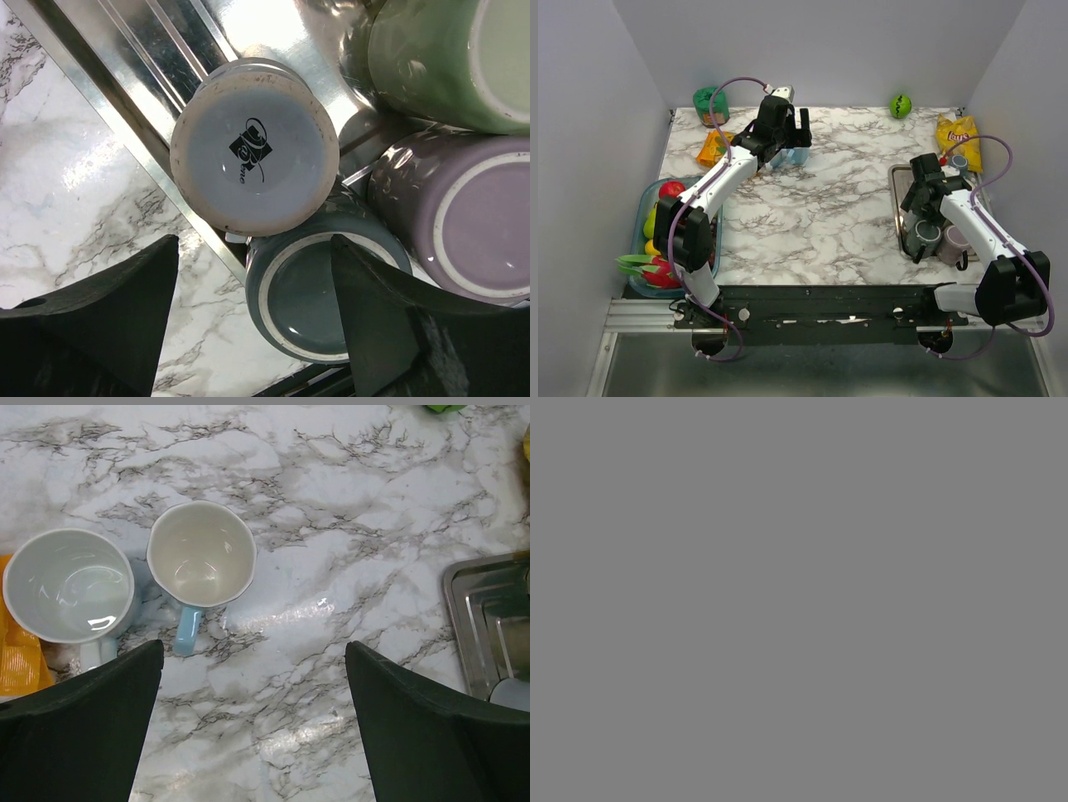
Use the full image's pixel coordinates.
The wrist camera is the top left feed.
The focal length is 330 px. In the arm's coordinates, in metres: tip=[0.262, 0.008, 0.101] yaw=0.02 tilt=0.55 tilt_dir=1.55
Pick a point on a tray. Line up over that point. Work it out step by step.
Tray: at (144, 57)
Going straight down, the gripper lands at: (255, 188)
Error right in the picture ≈ -0.066 m
Error up in the picture ≈ 0.087 m
Picture right, in the arm's axes = (cos(yaw), sin(yaw)) = (cos(0.02), sin(0.02)) = (1.000, 0.020)
Picture up, in the arm's axes = (-sin(yaw), cos(yaw)) = (-0.020, 1.000)
Move = error right × picture right + error up × picture up = -0.066 × (1.000, 0.020) + 0.087 × (-0.020, 1.000) = (-0.068, 0.086) m
Target = tip + move = (0.262, 0.008) + (-0.068, 0.086) = (0.194, 0.094) m
Distance to move = √((-0.068)² + 0.086²) = 0.110 m
Lined up to begin with (within 0.02 m)? 0.110 ≥ 0.02, so no
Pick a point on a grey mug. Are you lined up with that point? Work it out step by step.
Grey mug: at (318, 298)
Going straight down, the gripper lands at: (255, 188)
Error right in the picture ≈ 0.031 m
Error up in the picture ≈ -0.031 m
Picture right, in the arm's axes = (cos(yaw), sin(yaw)) = (cos(0.02), sin(0.02)) = (1.000, 0.020)
Picture up, in the arm's axes = (-sin(yaw), cos(yaw)) = (-0.020, 1.000)
Move = error right × picture right + error up × picture up = 0.031 × (1.000, 0.020) + (-0.031) × (-0.020, 1.000) = (0.032, -0.030) m
Target = tip + move = (0.262, 0.008) + (0.032, -0.030) = (0.294, -0.022) m
Distance to move = √(0.032² + (-0.030)²) = 0.044 m
Lined up (within 0.02 m)? 0.044 ≥ 0.02, so no
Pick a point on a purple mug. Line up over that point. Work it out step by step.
Purple mug: at (464, 215)
Going straight down, the gripper lands at: (255, 188)
Error right in the picture ≈ 0.097 m
Error up in the picture ≈ 0.011 m, ignoring height (the point only appears below the landing spot because of the viewpoint)
Picture right, in the arm's axes = (cos(yaw), sin(yaw)) = (cos(0.02), sin(0.02)) = (1.000, 0.020)
Picture up, in the arm's axes = (-sin(yaw), cos(yaw)) = (-0.020, 1.000)
Move = error right × picture right + error up × picture up = 0.097 × (1.000, 0.020) + 0.011 × (-0.020, 1.000) = (0.097, 0.013) m
Target = tip + move = (0.262, 0.008) + (0.097, 0.013) = (0.359, 0.021) m
Distance to move = √(0.097² + 0.013²) = 0.098 m
Lined up to begin with (within 0.02 m)? 0.098 ≥ 0.02, so no
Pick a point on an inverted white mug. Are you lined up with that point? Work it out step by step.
Inverted white mug: at (252, 147)
Going straight down, the gripper lands at: (255, 188)
Error right in the picture ≈ 0.001 m
Error up in the picture ≈ 0.045 m
Picture right, in the arm's axes = (cos(yaw), sin(yaw)) = (cos(0.02), sin(0.02)) = (1.000, 0.020)
Picture up, in the arm's axes = (-sin(yaw), cos(yaw)) = (-0.020, 1.000)
Move = error right × picture right + error up × picture up = 0.001 × (1.000, 0.020) + 0.045 × (-0.020, 1.000) = (0.000, 0.045) m
Target = tip + move = (0.262, 0.008) + (0.000, 0.045) = (0.262, 0.053) m
Distance to move = √(0.000² + 0.045²) = 0.045 m
Lined up (within 0.02 m)? 0.045 ≥ 0.02, so no
